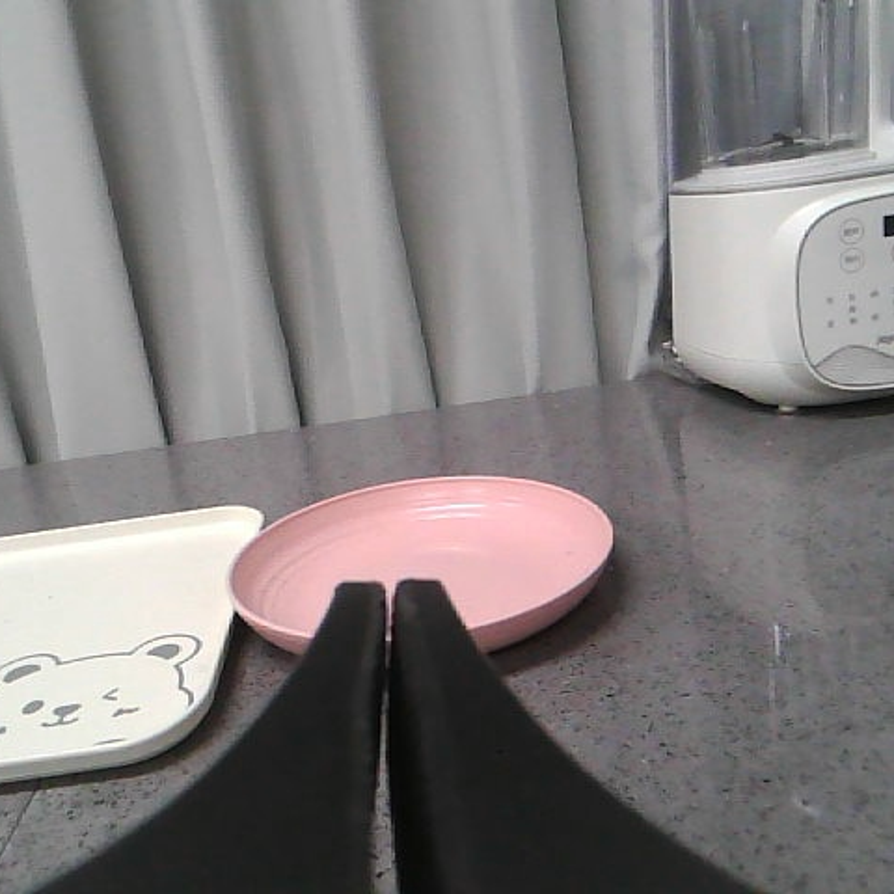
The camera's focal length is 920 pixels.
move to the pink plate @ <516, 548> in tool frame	7.2 centimetres to the right; 17.4 centimetres down; 33.7 centimetres forward
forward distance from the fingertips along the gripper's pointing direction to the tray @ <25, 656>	29.4 centimetres
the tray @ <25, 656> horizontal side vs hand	left
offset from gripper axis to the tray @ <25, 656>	18.1 centimetres to the left; 21.0 centimetres down
